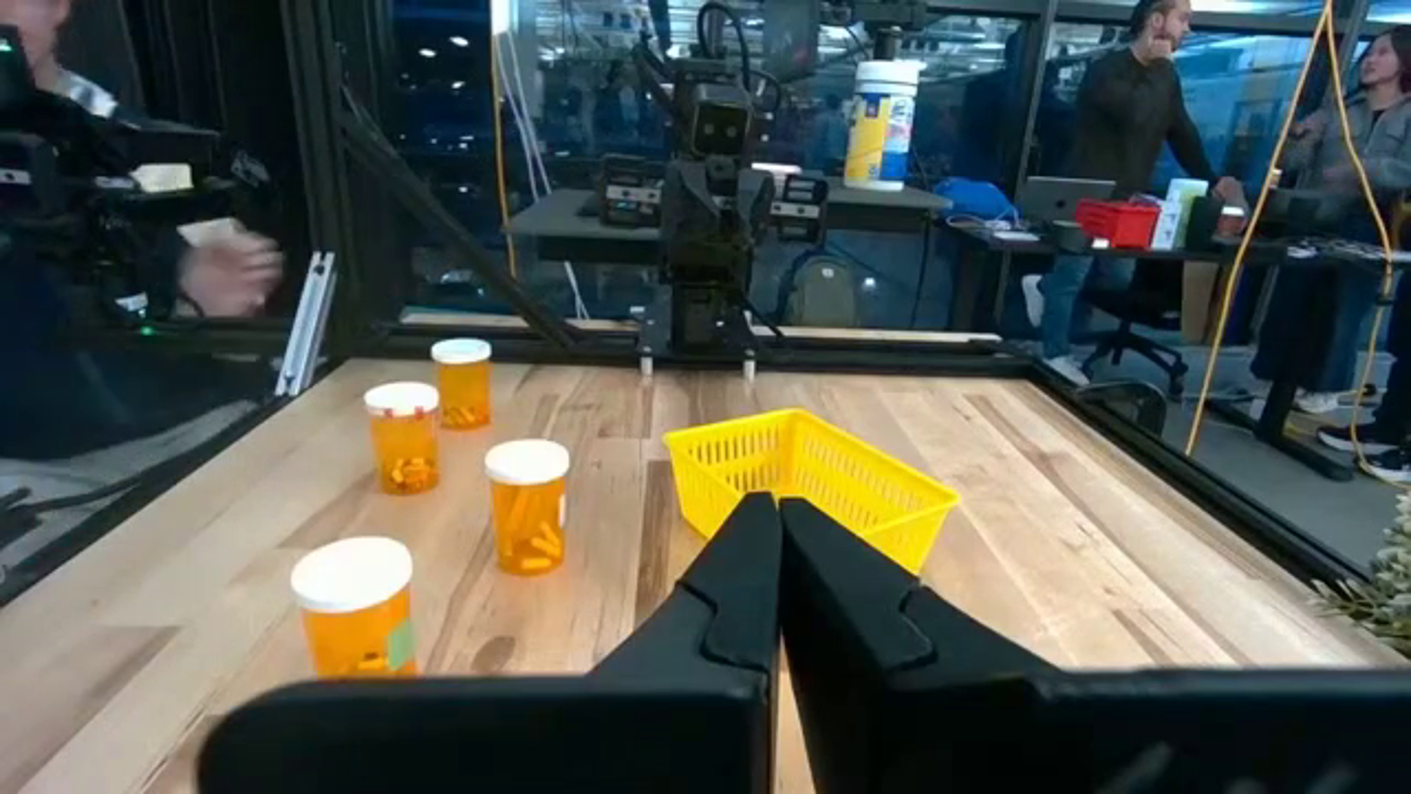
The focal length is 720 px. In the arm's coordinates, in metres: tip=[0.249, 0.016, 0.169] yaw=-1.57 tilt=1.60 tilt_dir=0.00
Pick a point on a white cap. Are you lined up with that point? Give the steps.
White cap: at (349, 574)
Going straight down, the gripper lands: below the picture
Offset right in the picture ≈ -0.159 m
Offset up in the picture ≈ 0.155 m
Picture right, in the arm's axes = (cos(yaw), sin(yaw)) = (cos(-1.57), sin(-1.57)) = (0.001, -1.000)
Picture up, in the arm's axes = (-sin(yaw), cos(yaw)) = (1.000, 0.001)
Move = offset right * picture right + offset up * picture up = -0.159 * (0.001, -1.000) + 0.155 * (1.000, 0.001) = (0.155, 0.159) m
Target = tip + move = (0.249, 0.016) + (0.155, 0.159) = (0.404, 0.175) m
Distance to move = sqrt(0.155^2 + 0.159^2) = 0.222 m
Lined up (within 0.02 m)? 0.222 >= 0.02, so no
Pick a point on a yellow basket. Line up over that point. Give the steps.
Yellow basket: at (781, 453)
Going straight down, the gripper lands: below the picture
Offset right in the picture ≈ 0.038 m
Offset up in the picture ≈ 0.366 m
Picture right, in the arm's axes = (cos(yaw), sin(yaw)) = (cos(-1.57), sin(-1.57)) = (0.001, -1.000)
Picture up, in the arm's axes = (-sin(yaw), cos(yaw)) = (1.000, 0.001)
Move = offset right * picture right + offset up * picture up = 0.038 * (0.001, -1.000) + 0.366 * (1.000, 0.001) = (0.366, -0.038) m
Target = tip + move = (0.249, 0.016) + (0.366, -0.038) = (0.615, -0.022) m
Distance to move = sqrt(0.366^2 + (-0.038)^2) = 0.368 m
Lined up to begin with (within 0.02 m)? 0.368 >= 0.02, so no
